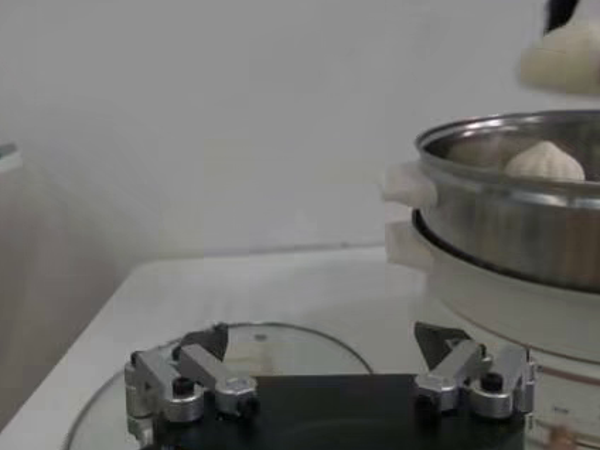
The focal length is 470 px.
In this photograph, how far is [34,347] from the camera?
0.859m

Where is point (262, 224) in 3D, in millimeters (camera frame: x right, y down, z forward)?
(-61, -1, 764)

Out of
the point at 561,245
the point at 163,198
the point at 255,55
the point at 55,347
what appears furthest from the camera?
the point at 55,347

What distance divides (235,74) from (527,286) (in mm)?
515

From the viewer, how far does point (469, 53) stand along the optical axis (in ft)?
2.173

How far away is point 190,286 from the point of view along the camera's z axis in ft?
2.277

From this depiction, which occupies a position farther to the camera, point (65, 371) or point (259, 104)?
point (259, 104)

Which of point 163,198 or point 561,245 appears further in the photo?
point 163,198

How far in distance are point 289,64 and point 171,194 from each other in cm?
27.5

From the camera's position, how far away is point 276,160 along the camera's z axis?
72.7 cm

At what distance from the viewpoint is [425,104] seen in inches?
27.16

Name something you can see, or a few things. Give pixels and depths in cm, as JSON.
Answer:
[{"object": "steamer", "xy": [592, 225], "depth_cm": 28.8}]

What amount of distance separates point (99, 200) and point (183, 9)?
1.071 feet

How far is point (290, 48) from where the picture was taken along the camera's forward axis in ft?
2.196

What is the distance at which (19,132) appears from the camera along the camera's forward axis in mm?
722

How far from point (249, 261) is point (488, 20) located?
1.627 ft

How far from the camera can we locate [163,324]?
1.986ft

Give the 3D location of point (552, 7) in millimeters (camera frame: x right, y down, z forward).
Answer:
(207, -178, 382)
